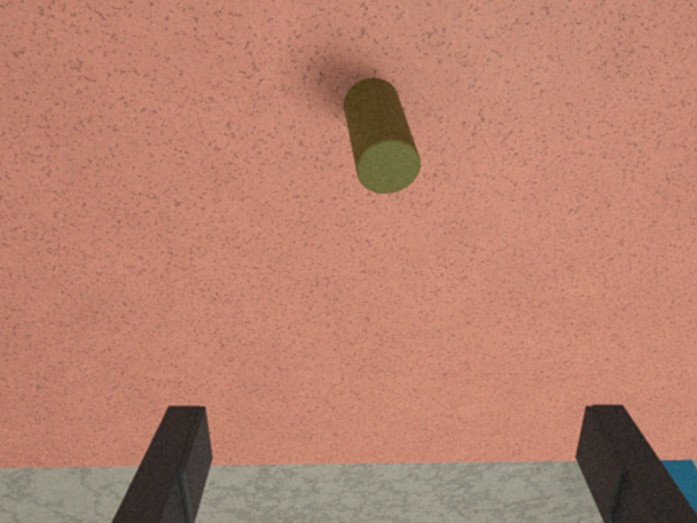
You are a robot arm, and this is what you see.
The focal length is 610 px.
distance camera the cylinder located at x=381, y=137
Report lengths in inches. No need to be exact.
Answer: 14 inches
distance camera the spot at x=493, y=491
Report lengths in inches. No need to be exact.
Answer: 91 inches
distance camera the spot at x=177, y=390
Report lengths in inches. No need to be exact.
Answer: 25 inches
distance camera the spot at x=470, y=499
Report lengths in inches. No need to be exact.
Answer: 92 inches
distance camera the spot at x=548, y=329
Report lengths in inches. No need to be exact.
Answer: 25 inches
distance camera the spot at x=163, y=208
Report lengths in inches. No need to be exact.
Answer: 19 inches
